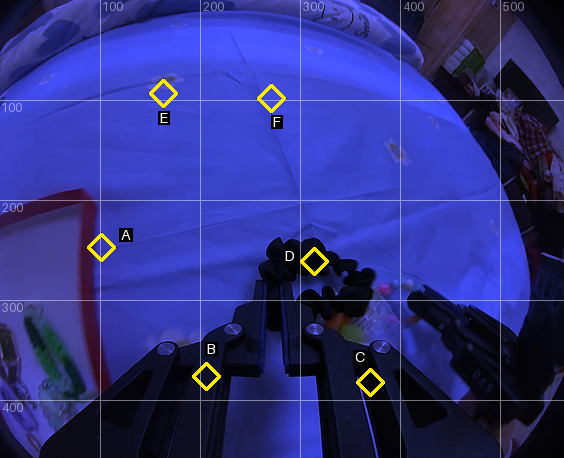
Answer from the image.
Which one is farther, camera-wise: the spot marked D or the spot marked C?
The spot marked D is further away.
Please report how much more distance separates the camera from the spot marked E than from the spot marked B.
The gap is 14 cm.
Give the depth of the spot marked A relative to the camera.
Roughly 13 cm from the viewpoint.
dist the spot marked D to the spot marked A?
Roughly 16 cm in a straight line.
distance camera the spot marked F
The spot marked F sits about 23 cm away.
